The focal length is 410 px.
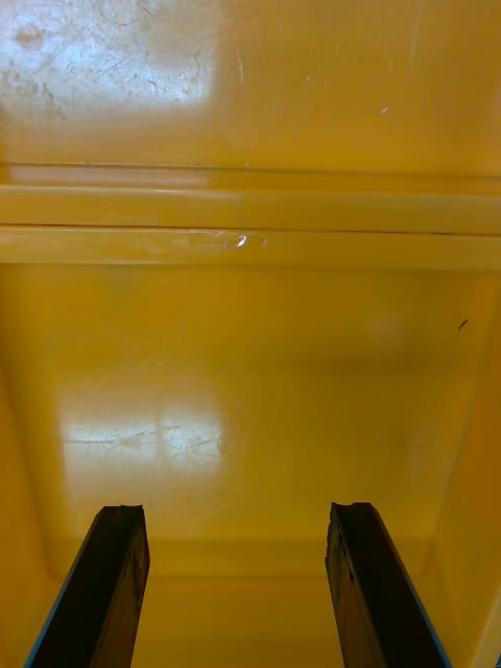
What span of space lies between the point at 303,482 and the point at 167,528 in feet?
0.348

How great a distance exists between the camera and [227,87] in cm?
19.6

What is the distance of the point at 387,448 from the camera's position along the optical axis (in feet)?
0.909

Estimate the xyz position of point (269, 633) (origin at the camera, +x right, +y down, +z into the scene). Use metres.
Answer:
(0.022, 0.235, 0.308)

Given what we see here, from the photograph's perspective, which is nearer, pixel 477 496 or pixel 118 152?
pixel 118 152

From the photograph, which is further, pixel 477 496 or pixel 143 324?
pixel 477 496

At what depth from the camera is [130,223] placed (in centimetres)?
16.1

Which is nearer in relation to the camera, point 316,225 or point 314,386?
point 316,225

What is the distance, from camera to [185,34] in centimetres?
18.8

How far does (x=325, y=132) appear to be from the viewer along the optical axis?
8.03 inches

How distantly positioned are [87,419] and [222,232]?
0.168 m

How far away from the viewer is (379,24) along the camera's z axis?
18.8cm

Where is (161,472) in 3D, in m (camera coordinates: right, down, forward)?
(-0.054, 0.102, 0.280)

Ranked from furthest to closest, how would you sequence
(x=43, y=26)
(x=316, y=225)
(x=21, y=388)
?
(x=21, y=388), (x=43, y=26), (x=316, y=225)

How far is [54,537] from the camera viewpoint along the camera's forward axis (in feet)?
0.990

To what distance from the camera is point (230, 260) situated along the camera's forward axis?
167 mm

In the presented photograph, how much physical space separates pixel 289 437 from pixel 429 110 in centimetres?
20.4

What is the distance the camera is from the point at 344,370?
254 millimetres

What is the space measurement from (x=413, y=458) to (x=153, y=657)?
23.3cm

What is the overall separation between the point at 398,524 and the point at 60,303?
0.284 metres

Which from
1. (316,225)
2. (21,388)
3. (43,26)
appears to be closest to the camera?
(316,225)

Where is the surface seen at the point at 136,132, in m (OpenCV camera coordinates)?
(-0.052, -0.095, 0.202)

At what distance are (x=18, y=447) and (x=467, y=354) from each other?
0.295 m
